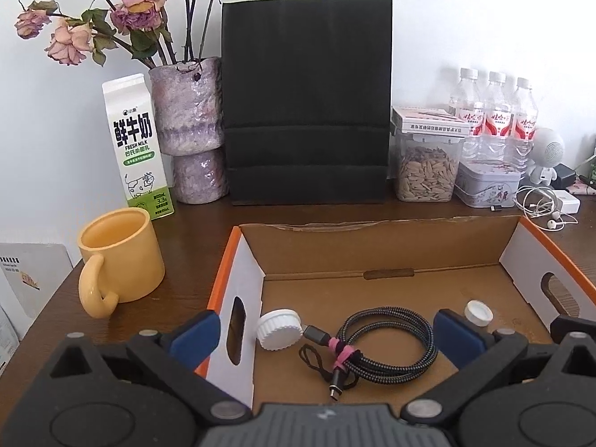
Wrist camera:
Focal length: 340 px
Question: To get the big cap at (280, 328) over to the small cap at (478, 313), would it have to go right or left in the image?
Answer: right

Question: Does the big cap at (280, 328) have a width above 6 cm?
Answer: no

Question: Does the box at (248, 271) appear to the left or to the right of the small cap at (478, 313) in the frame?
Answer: left

